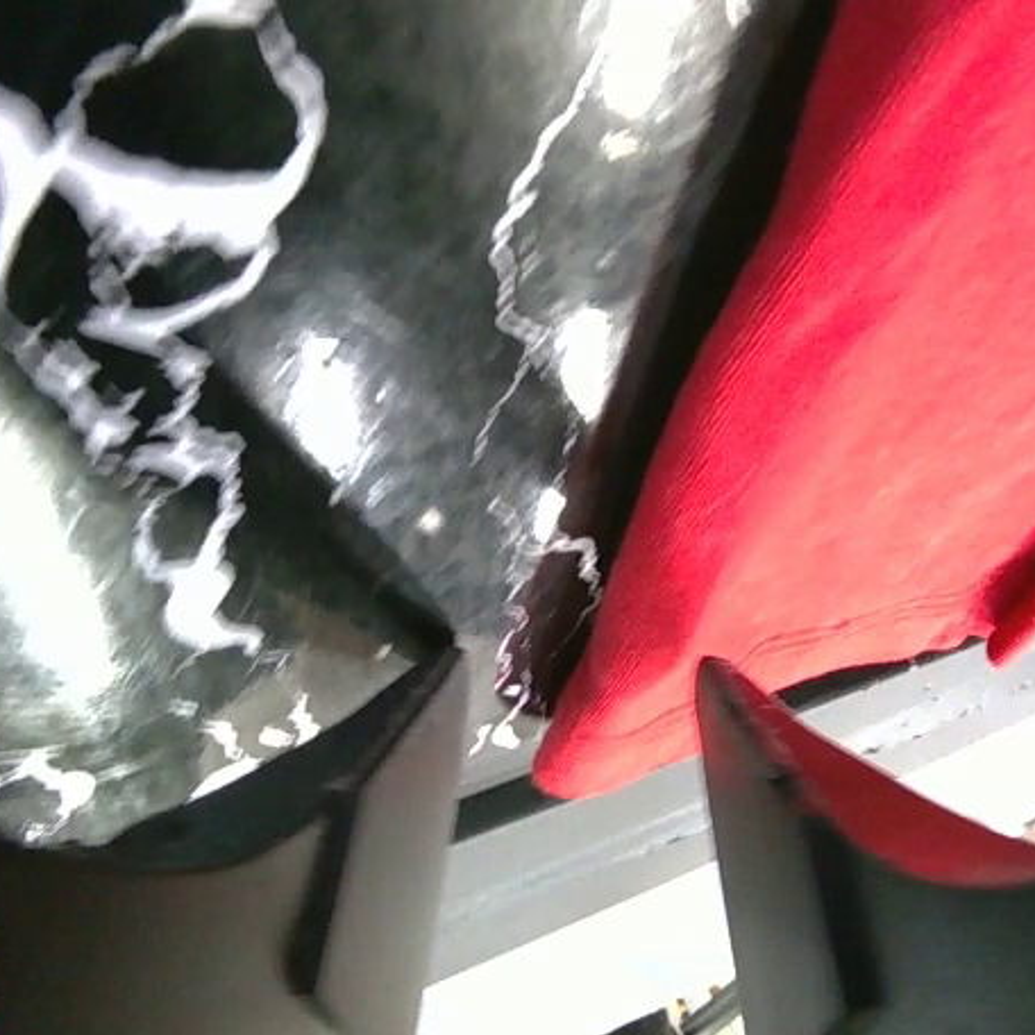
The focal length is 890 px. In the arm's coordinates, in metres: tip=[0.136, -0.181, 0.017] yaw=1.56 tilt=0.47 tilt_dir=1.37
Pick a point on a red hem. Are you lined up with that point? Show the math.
Red hem: pixel (786, 650)
Spot straight below the gripper: (569, 653)
Error right in the image ~ 0.051 m
Error up in the image ~ -0.036 m
Image right, in the arm's axes = (cos(yaw), sin(yaw)) = (cos(1.56), sin(1.56)) = (0.011, 1.000)
Image up, in the arm's axes = (-sin(yaw), cos(yaw)) = (-1.000, 0.011)
Move = error right * image right + error up * image up = 0.051 * (0.011, 1.000) + (-0.036) * (-1.000, 0.011) = (0.037, 0.051) m
Target = tip + move = (0.136, -0.181) + (0.037, 0.051) = (0.173, -0.130) m
Distance to move = sqrt(0.037**2 + 0.051**2) = 0.063 m
Lined up (within 0.02 m)? 0.063 >= 0.02, so no
